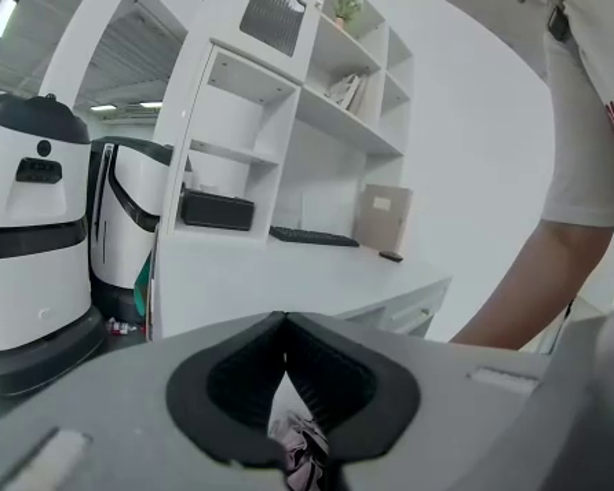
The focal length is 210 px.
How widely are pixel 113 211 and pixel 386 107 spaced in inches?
63.19

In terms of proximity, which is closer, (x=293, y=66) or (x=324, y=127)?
(x=293, y=66)

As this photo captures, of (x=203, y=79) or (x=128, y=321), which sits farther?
(x=128, y=321)

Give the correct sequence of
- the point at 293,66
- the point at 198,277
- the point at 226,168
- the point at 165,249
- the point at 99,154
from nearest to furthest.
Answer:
the point at 198,277 → the point at 165,249 → the point at 293,66 → the point at 99,154 → the point at 226,168

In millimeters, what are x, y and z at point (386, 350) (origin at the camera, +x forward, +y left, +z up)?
(76, -31, -40)

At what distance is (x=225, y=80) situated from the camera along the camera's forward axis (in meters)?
0.495

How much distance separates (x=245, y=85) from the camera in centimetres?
52.3

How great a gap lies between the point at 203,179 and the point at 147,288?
32.34 inches

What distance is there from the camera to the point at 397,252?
3.210 ft

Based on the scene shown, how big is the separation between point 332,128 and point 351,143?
198 mm

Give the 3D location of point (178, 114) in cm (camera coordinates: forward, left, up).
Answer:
(126.2, 102.0, 103.5)

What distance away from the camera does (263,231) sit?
0.612 m

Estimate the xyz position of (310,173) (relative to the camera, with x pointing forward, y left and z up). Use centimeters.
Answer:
(100.4, -2.2, 35.9)

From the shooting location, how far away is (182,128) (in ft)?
1.257

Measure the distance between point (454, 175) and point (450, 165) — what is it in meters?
0.050

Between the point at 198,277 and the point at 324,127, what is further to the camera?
the point at 324,127

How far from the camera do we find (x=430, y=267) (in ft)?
2.906

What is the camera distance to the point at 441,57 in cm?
77.1

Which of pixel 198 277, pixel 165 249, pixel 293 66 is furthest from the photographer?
pixel 293 66

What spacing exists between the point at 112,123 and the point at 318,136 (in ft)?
20.971

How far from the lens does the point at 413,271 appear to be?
729 mm

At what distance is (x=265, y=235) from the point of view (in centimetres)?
61.3

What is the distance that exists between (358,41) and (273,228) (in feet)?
3.530
